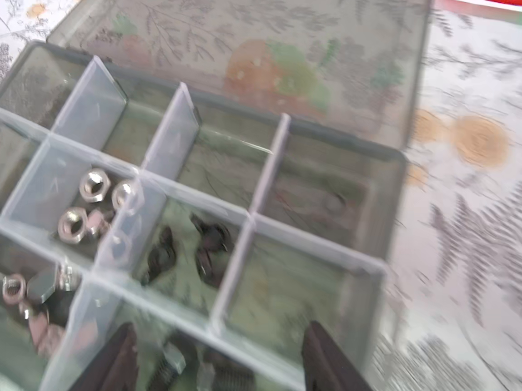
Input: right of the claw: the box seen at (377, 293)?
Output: Yes.
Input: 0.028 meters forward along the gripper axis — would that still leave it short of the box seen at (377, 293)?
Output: Yes.
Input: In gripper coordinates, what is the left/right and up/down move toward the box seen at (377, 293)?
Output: Right 0.083 meters, then down 0.040 meters.
